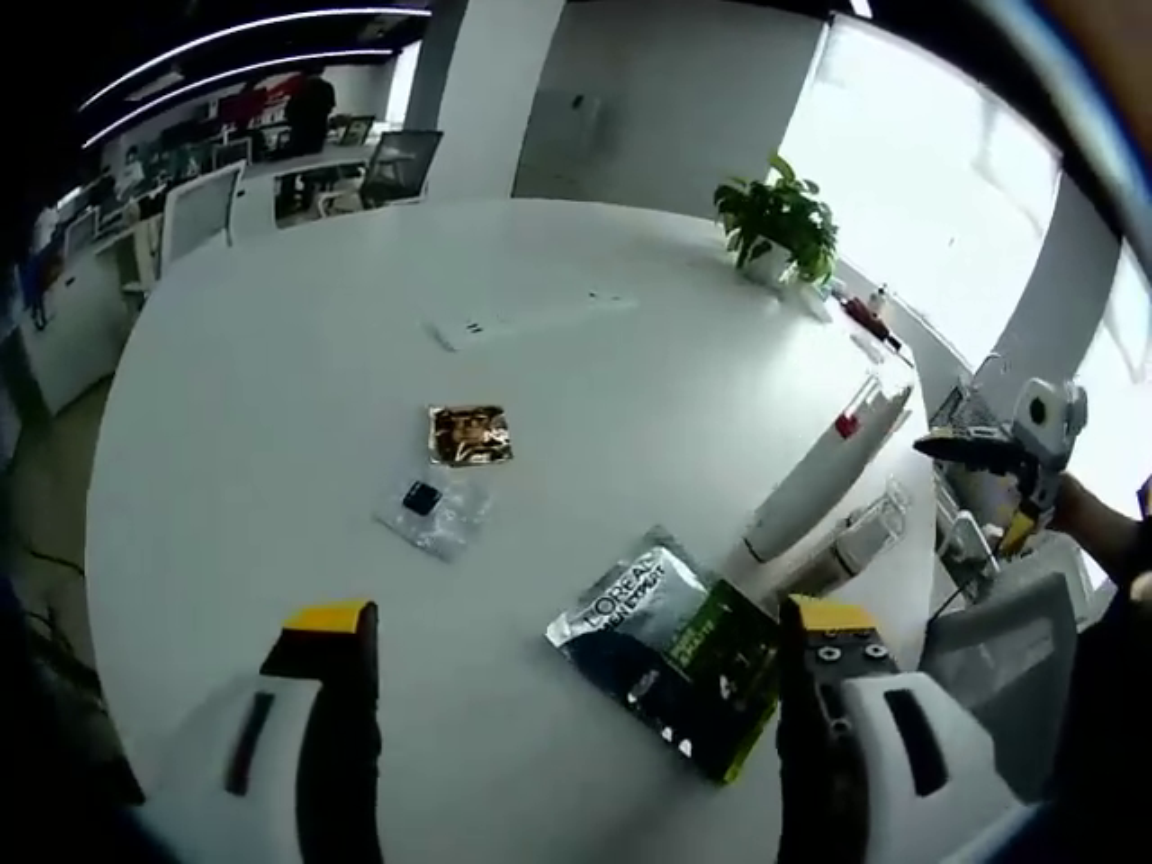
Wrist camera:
1. Suppose the image is mirrored so that its left and right trade places. Is the potted plant seen at 780,220 then on the left or right side? Format: JSON
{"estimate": "left"}
2. In standard image coordinates, where y grows downward, which of the potted plant seen at 780,220 or the small gold packet seen at 470,434 has the larger y value? Format: JSON
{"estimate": "the small gold packet"}
3. To widen the gap between the small gold packet seen at 470,434 and the potted plant seen at 780,220 by moving only the small gold packet seen at 470,434, should it be shoved right or left in the image? Format: JSON
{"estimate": "left"}
4. If a cover slid in from the right edge of the image, would the green-and-silver sachet seen at 675,657 be hidden after or before the small gold packet seen at 470,434? Format: JSON
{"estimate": "before"}
5. Pulled directly away from the camera, would the small gold packet seen at 470,434 lead the way ahead of the potted plant seen at 780,220? Format: JSON
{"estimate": "no"}
6. To make 'the potted plant seen at 780,220 is ___ the camera than the small gold packet seen at 470,434' true, which would you put in the blank, closer to or farther from? Format: JSON
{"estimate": "farther from"}
